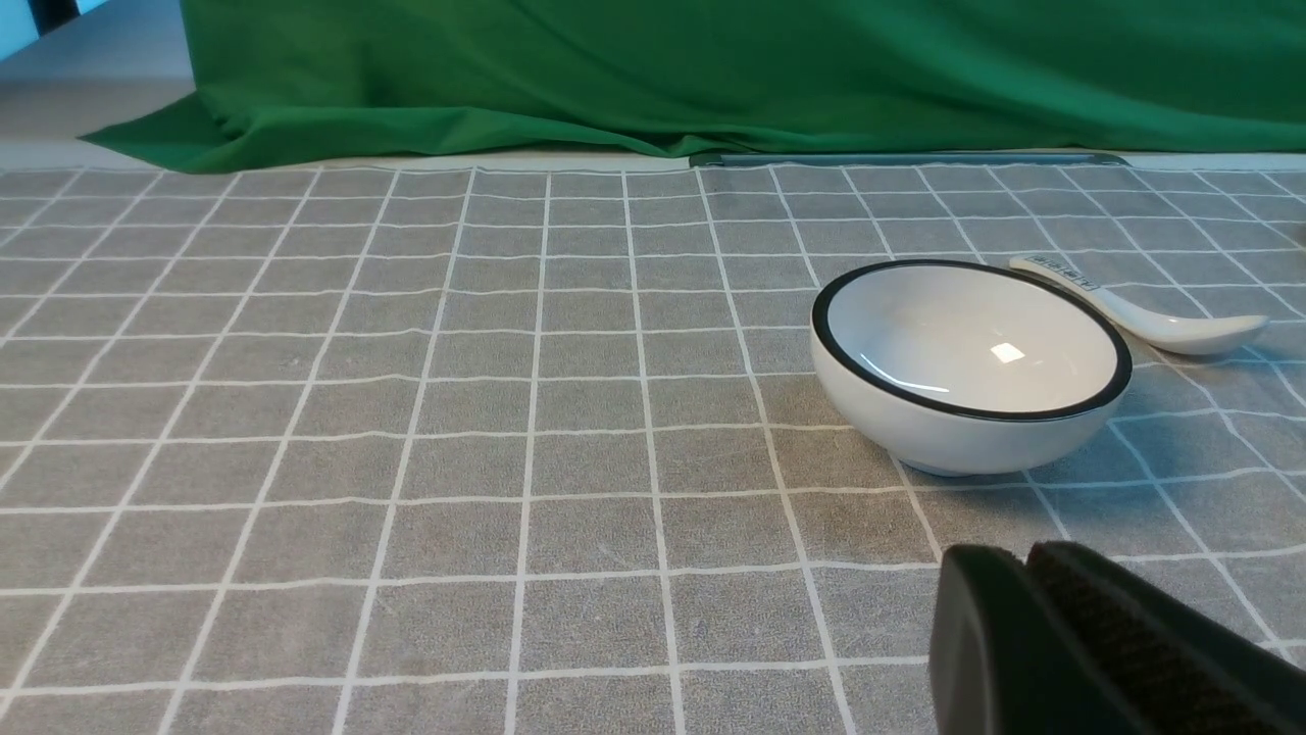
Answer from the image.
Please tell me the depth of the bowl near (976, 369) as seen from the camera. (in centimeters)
37.2 cm
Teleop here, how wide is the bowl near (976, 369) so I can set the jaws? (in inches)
4.3 in
